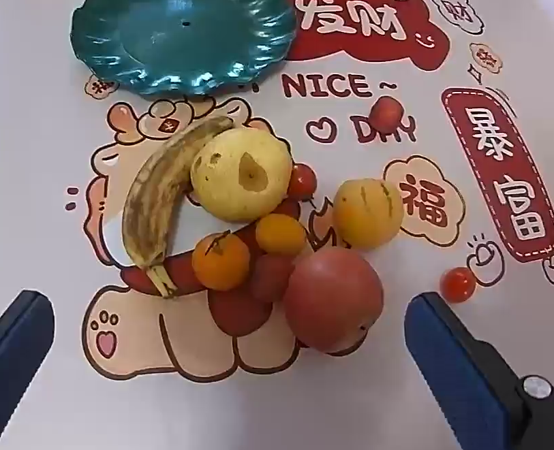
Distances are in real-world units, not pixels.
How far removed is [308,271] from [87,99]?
0.872ft

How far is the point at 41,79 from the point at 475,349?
0.433m

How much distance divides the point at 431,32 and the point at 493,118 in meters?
0.148

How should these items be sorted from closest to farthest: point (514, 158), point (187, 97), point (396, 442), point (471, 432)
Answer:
point (471, 432)
point (396, 442)
point (187, 97)
point (514, 158)

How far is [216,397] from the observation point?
0.267m

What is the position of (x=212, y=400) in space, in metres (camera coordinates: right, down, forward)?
(-0.041, 0.120, 0.265)

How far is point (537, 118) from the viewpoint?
441mm

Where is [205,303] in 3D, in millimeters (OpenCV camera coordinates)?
(-50, 57, 294)

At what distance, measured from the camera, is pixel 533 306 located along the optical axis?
33.0cm

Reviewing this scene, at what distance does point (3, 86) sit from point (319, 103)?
0.329 meters

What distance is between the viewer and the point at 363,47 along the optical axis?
44.1 cm

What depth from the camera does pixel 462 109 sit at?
0.421 m

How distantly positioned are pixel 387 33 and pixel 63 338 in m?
0.470

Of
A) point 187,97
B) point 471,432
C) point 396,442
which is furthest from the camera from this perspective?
point 187,97

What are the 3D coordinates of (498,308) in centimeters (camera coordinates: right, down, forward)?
(19.4, 7.6, 32.5)

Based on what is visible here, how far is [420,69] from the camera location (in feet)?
1.446

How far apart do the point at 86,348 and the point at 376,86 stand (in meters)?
0.365

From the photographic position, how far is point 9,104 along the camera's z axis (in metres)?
0.342

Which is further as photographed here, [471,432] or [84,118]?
[84,118]

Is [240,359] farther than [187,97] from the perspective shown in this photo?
No

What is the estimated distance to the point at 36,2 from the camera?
16.41 inches

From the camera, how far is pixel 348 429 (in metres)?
0.269

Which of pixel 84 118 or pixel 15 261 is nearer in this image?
pixel 15 261
